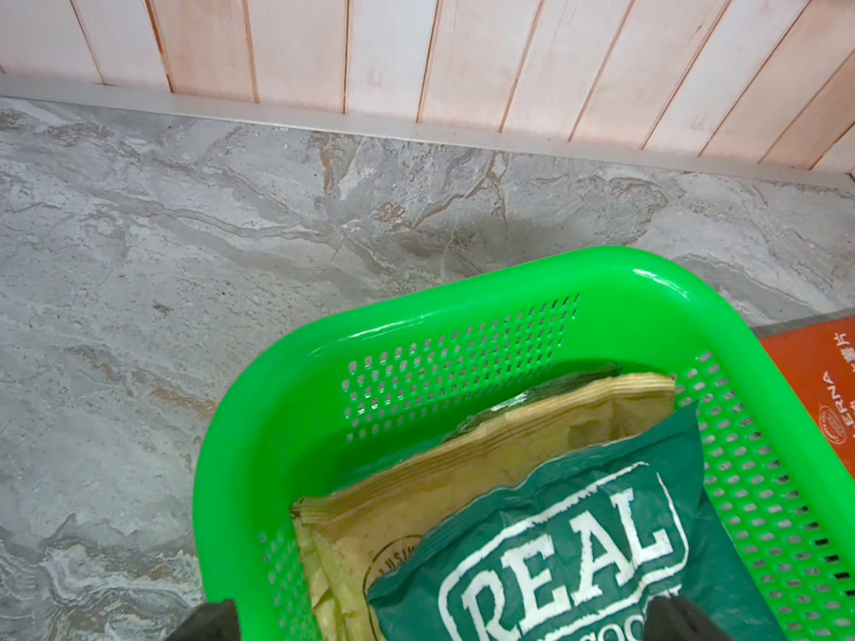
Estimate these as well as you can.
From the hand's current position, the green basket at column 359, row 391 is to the left.
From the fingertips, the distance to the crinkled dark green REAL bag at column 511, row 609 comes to 127 mm.
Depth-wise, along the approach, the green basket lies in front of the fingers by 133 mm.
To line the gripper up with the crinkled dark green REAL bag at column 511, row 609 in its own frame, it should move 29 mm to the right and 100 mm down.
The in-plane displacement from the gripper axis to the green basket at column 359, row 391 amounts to 39 mm to the left and 38 mm down.
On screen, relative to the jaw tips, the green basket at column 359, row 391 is higher.
